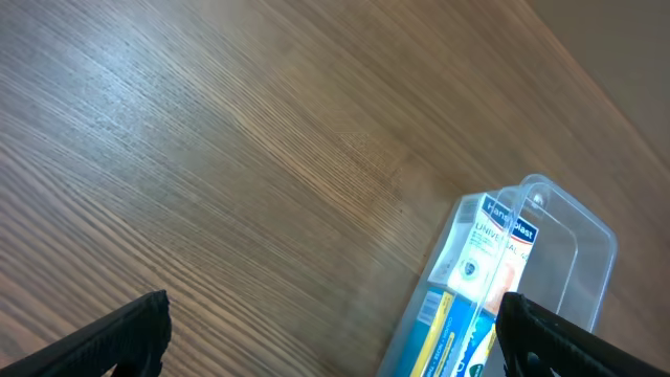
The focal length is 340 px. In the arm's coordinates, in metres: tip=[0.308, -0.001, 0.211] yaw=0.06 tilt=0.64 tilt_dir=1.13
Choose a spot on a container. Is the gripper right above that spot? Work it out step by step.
Container: at (531, 234)
Where the gripper would land: (250, 249)
Offset right in the picture ≈ 0.284 m
Offset up in the picture ≈ 0.014 m
Picture right, in the arm's axes = (cos(yaw), sin(yaw)) = (cos(0.06), sin(0.06)) = (0.998, 0.060)
Picture up, in the arm's axes = (-sin(yaw), cos(yaw)) = (-0.060, 0.998)
Move = offset right · picture right + offset up · picture up = 0.284 · (0.998, 0.060) + 0.014 · (-0.060, 0.998) = (0.283, 0.031) m
Target = tip + move = (0.308, -0.001) + (0.283, 0.031) = (0.591, 0.030) m
Distance to move = √(0.283² + 0.031²) = 0.285 m
Lined up (within 0.02 m)? 0.285 ≥ 0.02, so no
